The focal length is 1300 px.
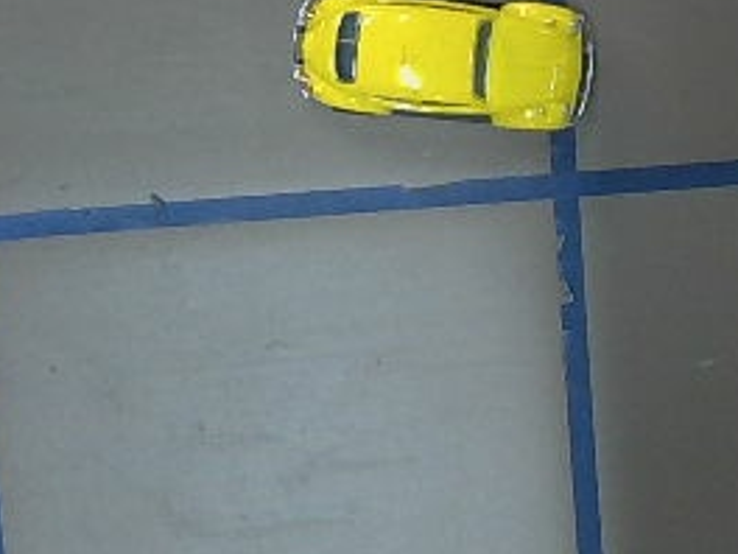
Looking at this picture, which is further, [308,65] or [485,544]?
[485,544]

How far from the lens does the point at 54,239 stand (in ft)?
1.72

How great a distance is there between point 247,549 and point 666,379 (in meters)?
0.18

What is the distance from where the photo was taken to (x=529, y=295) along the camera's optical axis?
1.662 ft

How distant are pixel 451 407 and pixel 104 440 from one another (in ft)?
0.46

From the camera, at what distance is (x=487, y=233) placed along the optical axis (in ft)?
1.66

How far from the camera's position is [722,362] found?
0.50 m

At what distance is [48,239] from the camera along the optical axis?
1.717ft

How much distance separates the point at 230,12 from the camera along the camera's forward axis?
0.51 m

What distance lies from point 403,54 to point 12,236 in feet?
0.58

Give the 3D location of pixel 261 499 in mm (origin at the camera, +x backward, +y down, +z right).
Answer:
(-528, 88, -42)

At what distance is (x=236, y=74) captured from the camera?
1.665ft

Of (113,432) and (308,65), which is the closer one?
(308,65)

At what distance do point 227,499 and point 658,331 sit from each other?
184 millimetres

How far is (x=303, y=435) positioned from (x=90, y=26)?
0.592ft

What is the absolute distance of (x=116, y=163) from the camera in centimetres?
51.7

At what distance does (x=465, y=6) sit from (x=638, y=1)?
71 mm

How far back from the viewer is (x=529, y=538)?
51.9 centimetres

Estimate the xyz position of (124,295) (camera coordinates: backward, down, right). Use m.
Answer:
(-0.523, 0.007, -0.096)

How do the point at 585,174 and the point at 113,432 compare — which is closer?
the point at 585,174

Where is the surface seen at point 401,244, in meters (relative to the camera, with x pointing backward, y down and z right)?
(-0.509, -0.013, 0.013)
